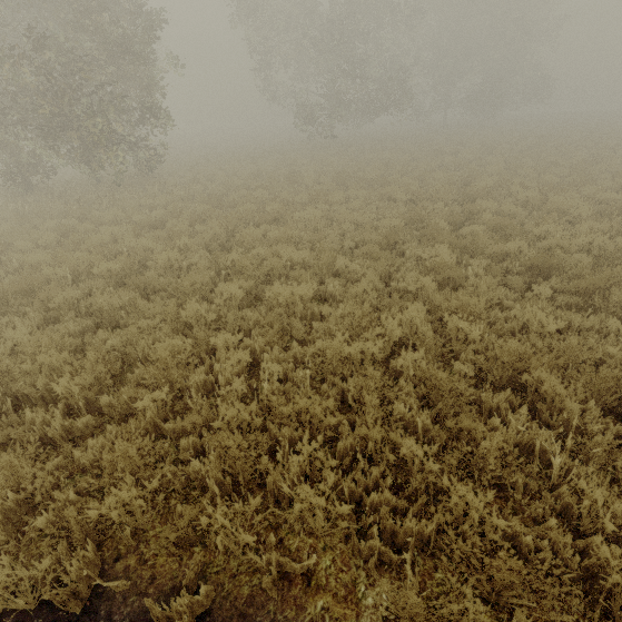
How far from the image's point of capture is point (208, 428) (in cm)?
425

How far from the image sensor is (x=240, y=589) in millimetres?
2872

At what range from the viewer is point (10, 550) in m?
3.06

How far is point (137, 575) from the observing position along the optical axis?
2961 millimetres

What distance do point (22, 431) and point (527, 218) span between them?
40.4ft

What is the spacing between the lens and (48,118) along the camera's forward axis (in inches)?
497

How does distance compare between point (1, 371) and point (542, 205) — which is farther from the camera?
point (542, 205)

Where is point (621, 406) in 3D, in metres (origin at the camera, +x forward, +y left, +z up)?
(4.45, -3.74, -1.16)

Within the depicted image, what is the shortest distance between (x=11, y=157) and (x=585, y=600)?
23.1m

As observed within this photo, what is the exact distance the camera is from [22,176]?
16787mm

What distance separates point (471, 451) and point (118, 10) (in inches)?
802

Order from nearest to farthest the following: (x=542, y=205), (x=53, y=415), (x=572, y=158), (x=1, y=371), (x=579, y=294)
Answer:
(x=53, y=415), (x=1, y=371), (x=579, y=294), (x=542, y=205), (x=572, y=158)

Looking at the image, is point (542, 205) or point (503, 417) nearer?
point (503, 417)

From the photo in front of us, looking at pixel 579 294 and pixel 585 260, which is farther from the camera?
pixel 585 260

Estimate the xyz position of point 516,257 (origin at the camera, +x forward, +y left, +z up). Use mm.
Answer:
(8096, -4500, 1160)

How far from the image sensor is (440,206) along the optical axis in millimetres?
11422

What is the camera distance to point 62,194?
50.4 feet

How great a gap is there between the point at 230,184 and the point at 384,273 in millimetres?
11327

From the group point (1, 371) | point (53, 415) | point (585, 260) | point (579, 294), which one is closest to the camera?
point (53, 415)

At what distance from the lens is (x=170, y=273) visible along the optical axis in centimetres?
835

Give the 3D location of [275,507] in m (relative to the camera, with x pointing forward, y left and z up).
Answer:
(3.48, 0.36, -1.97)
